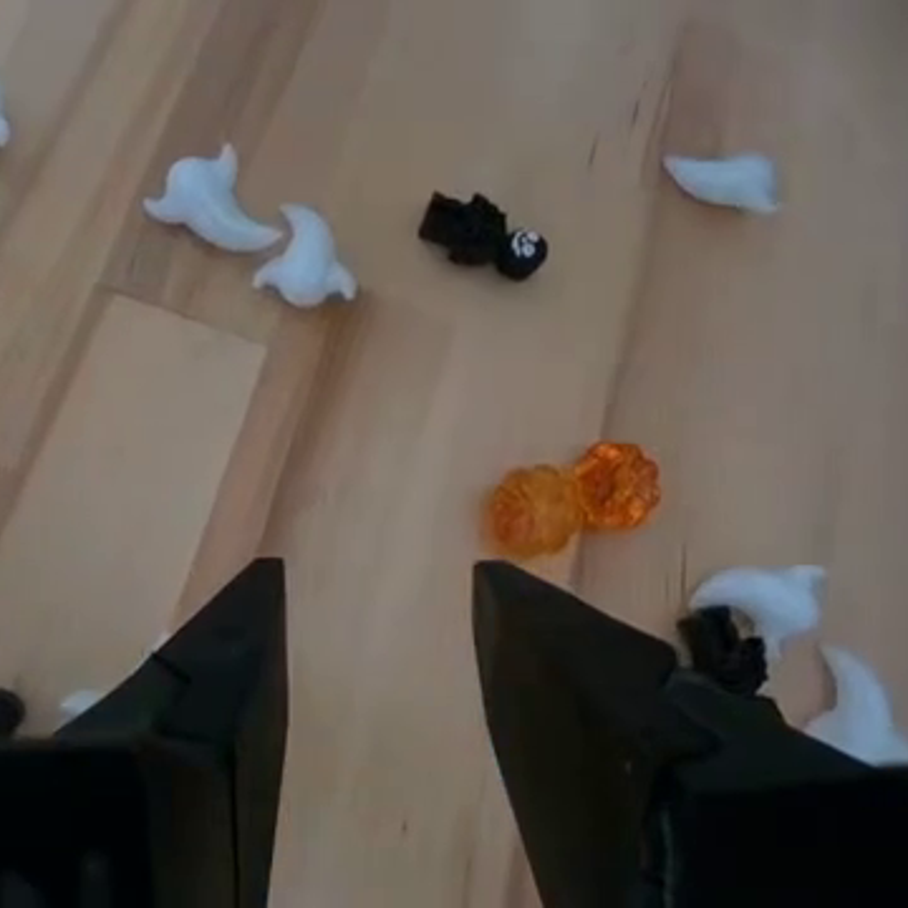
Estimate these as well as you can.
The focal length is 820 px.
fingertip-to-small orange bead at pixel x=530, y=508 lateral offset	Right: 0.04 m
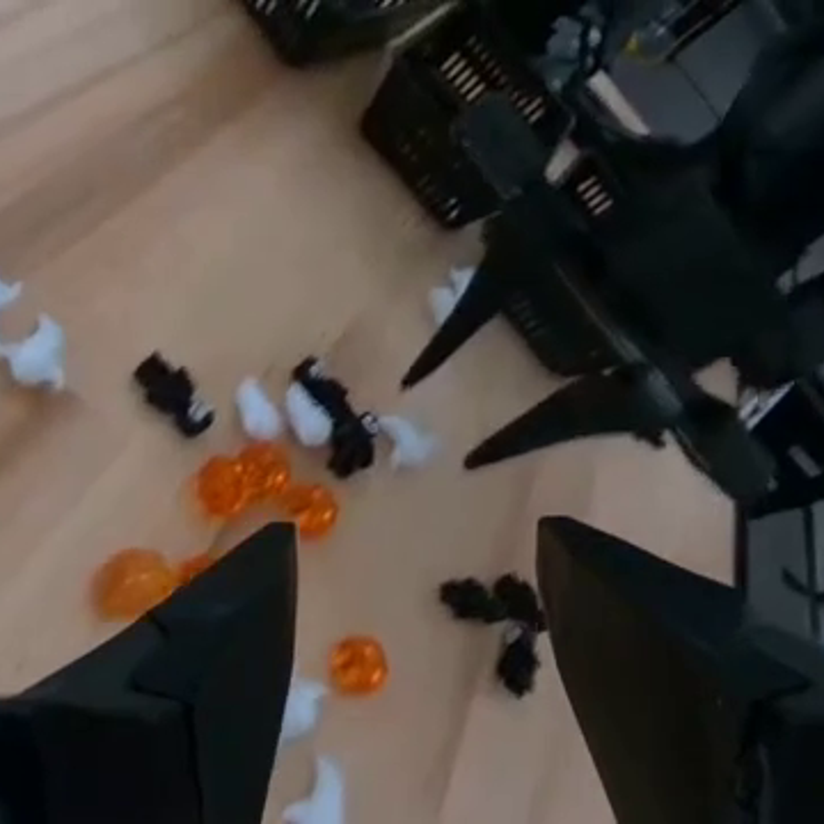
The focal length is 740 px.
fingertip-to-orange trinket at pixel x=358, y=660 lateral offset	Left: 0.01 m
